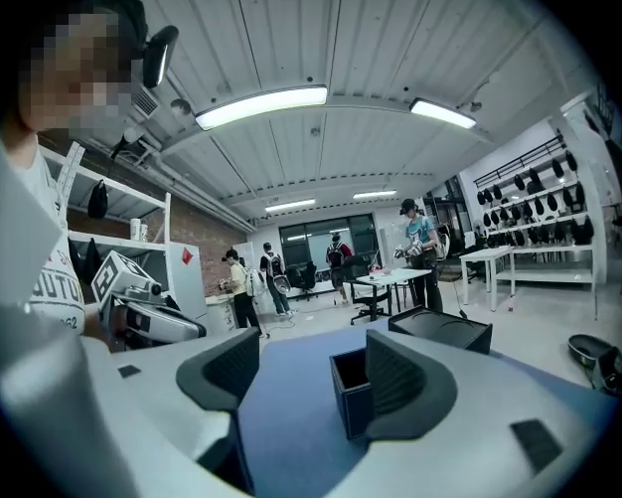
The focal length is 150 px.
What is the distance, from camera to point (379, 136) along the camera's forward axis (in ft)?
6.399

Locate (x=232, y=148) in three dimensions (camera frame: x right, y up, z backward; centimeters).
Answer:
(-110.9, 141.8, -174.6)

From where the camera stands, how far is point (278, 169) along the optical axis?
2.501 meters

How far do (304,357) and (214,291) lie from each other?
2793mm

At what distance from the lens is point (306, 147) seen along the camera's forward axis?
2076 mm

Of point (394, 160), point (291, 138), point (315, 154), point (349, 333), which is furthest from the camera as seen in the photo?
point (394, 160)

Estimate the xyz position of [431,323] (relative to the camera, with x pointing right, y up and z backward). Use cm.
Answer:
(31.3, -19.2, -30.2)

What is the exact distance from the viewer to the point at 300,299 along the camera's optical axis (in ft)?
14.220

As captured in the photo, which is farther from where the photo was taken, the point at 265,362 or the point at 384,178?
the point at 384,178

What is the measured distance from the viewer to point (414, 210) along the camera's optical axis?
1531 mm

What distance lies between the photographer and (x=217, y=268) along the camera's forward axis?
2.736 meters

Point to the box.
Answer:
(442, 329)

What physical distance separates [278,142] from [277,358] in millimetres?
2399

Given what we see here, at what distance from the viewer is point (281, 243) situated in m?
4.218

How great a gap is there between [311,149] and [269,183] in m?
1.163

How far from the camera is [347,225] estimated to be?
4.276 m

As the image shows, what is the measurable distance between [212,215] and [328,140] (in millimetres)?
2704

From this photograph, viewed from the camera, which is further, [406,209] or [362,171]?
[362,171]

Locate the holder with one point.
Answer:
[350, 390]
